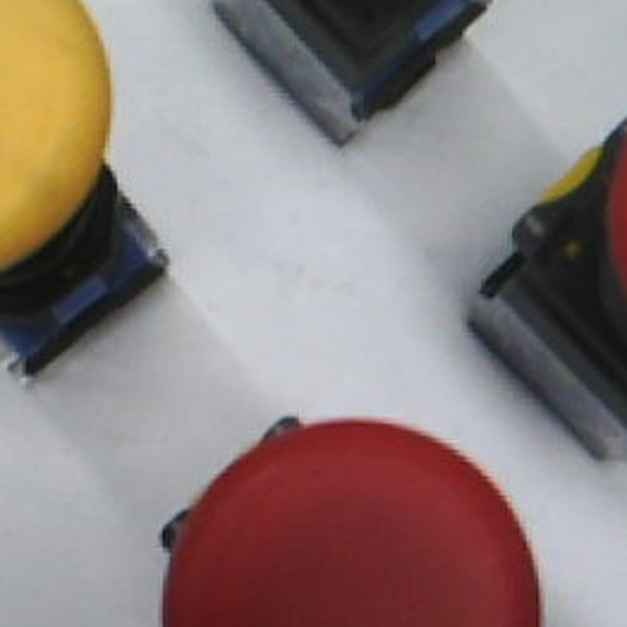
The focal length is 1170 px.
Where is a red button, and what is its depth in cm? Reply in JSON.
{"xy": [350, 599], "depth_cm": 11.6}
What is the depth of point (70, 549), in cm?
18.9
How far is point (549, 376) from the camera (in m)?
0.18
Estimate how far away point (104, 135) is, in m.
0.13
